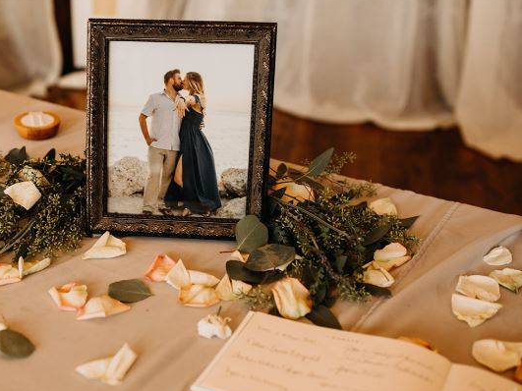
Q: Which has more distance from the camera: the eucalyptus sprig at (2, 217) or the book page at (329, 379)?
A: the eucalyptus sprig
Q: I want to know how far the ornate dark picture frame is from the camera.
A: 5.0 ft
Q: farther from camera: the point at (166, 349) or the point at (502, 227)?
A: the point at (502, 227)
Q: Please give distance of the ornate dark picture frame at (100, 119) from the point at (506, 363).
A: 2.0 ft
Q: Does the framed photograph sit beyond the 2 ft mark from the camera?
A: yes
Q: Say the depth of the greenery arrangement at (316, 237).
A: 4.9 ft
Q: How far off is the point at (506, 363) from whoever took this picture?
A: 4.3 ft
